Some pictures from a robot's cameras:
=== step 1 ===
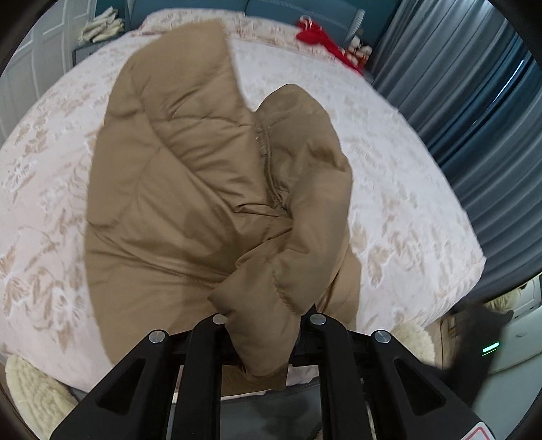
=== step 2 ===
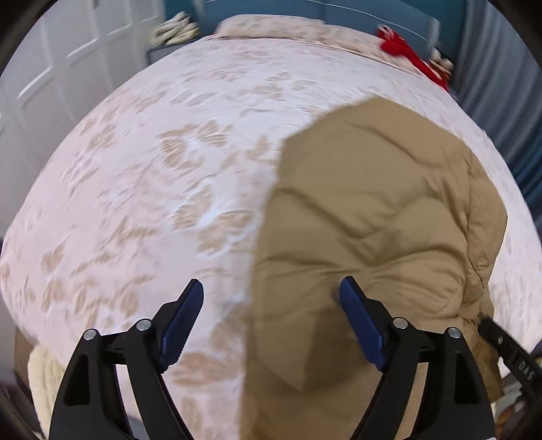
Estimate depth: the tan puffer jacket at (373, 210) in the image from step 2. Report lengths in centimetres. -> 13.1 cm or so.
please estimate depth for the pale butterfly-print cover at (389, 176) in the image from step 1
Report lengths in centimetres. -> Looks like 48.7 cm.
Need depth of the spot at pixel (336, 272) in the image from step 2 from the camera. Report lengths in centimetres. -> Depth: 12.7 cm.
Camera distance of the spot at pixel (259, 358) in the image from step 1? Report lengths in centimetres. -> About 6.9 cm.
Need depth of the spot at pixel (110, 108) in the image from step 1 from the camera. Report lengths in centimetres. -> About 15.8 cm.
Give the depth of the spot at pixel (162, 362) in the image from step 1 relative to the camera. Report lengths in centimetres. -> About 5.4 cm from the camera.
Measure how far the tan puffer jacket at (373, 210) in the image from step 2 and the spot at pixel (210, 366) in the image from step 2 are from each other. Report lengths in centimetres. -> It comes to 18.7 cm.
